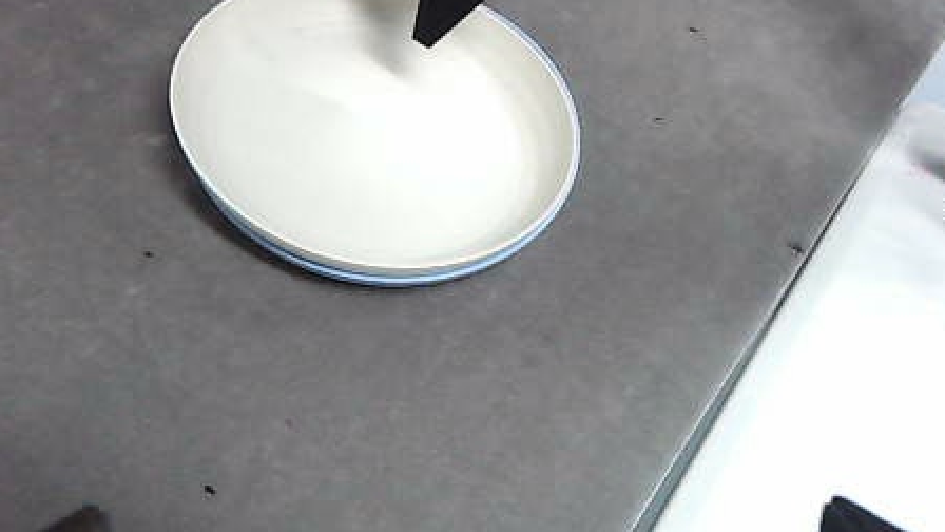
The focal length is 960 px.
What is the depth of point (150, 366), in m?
0.425
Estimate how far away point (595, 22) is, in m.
0.582
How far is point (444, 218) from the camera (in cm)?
48.1
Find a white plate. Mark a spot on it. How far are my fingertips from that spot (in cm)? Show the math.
Where the fingertips would meet: at (477, 529), depth ≈ 12.3 cm
White plate: at (380, 159), depth ≈ 49.5 cm
Forward = object depth - fingertip depth = 49.5 - 12.3 = 37.2 cm
Right of the fingertips ≈ -4.7 cm
Down from the fingertips ≈ -10.2 cm
Straight-line distance = √(forward² + right² + down²) = √(37.2² + (-4.7)² + (-10.2)²) = 38.9 cm
